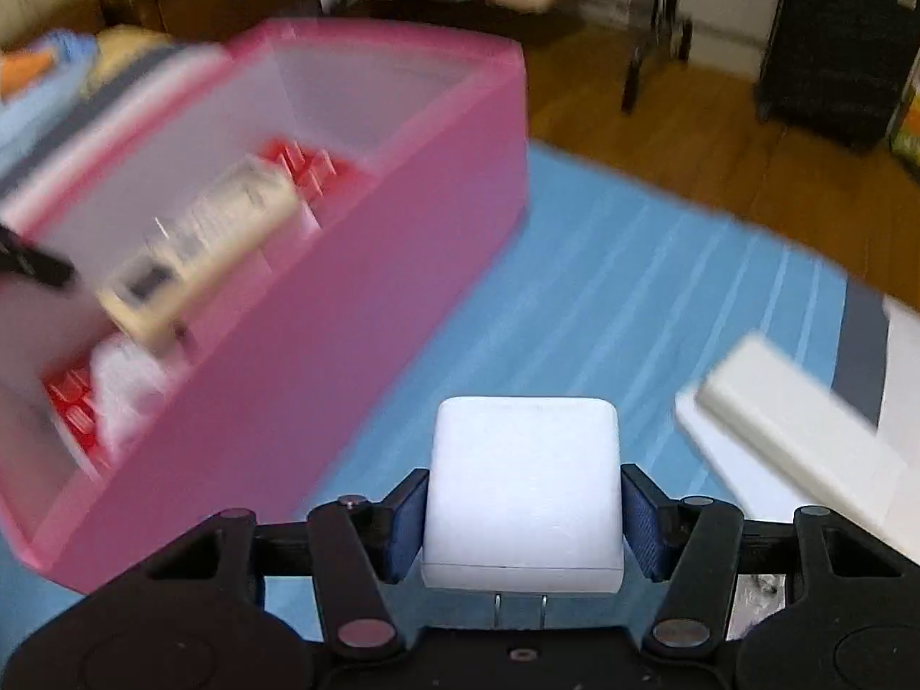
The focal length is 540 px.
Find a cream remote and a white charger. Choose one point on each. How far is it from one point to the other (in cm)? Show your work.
Cream remote: at (150, 296), depth ≈ 22.5 cm
White charger: at (524, 490), depth ≈ 12.4 cm
Difference in the image plane ≈ 20.1 cm
Depth difference = 22.5 - 12.4 = 10.1 cm
Distance = √(difference in the image plane² + depth difference²) = √(20.1² + 10.1²) = 22.5 cm
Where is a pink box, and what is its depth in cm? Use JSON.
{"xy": [297, 348], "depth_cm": 17.7}
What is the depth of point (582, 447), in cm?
13.0
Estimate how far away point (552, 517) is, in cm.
12.0
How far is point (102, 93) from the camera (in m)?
0.509
